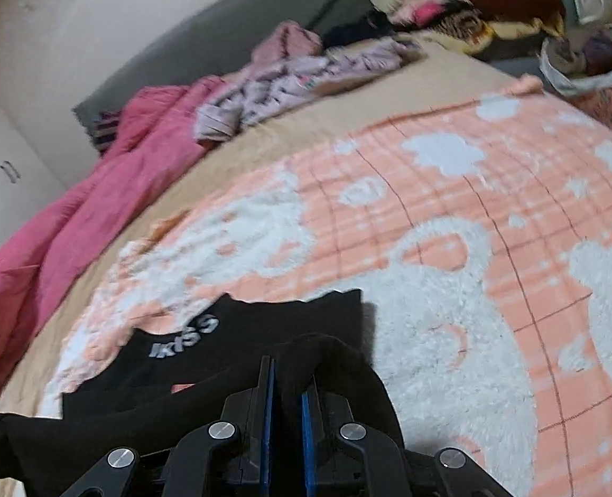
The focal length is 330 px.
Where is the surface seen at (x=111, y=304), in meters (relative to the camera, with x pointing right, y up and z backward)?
(-0.344, -0.092, -0.496)

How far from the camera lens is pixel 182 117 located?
1142 mm

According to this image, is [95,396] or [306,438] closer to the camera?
[306,438]

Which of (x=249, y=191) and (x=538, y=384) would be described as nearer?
(x=538, y=384)

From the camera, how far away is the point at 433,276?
260mm

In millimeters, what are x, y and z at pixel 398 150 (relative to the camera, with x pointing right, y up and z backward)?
(135, 145, -447)

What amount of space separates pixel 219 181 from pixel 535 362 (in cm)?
66.1

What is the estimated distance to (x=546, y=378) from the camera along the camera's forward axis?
15.1 centimetres

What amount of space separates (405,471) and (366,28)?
1.820m

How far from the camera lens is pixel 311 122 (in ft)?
2.324

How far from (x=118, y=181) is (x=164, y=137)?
0.221 metres

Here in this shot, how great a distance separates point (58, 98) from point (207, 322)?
106.73 inches

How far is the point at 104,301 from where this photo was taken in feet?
1.721

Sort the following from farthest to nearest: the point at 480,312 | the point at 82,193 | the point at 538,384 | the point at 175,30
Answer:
the point at 175,30 → the point at 82,193 → the point at 480,312 → the point at 538,384

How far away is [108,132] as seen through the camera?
1710mm

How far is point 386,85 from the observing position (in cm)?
70.8

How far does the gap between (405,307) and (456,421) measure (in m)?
0.105

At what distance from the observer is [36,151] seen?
206.0 centimetres

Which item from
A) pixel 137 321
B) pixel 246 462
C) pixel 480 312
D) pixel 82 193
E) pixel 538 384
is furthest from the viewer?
pixel 82 193

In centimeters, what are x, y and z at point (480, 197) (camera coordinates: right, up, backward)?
(18.3, 5.8, -30.4)

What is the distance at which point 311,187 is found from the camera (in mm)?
461

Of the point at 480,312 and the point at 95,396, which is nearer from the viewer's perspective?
the point at 480,312

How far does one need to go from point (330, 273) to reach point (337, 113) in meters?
0.495
